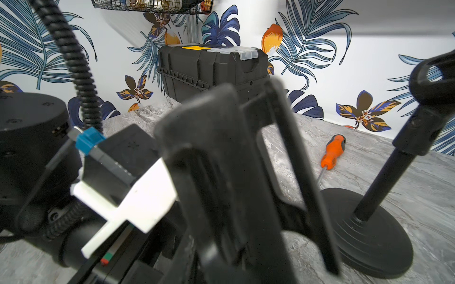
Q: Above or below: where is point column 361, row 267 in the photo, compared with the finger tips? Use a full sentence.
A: Point column 361, row 267 appears below the finger tips in the photo.
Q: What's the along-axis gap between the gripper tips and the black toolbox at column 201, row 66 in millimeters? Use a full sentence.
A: Counting only the direction the gripper points, the black toolbox is ahead of the jaw tips by 405 millimeters.
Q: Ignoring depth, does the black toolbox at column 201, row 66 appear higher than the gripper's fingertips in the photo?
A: Yes.
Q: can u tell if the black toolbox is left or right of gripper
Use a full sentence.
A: To reach the black toolbox, the hand has to go left.
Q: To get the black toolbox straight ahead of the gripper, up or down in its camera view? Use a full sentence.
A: As shown by the wrist cam, the gripper reaches the black toolbox in aim by moving up.
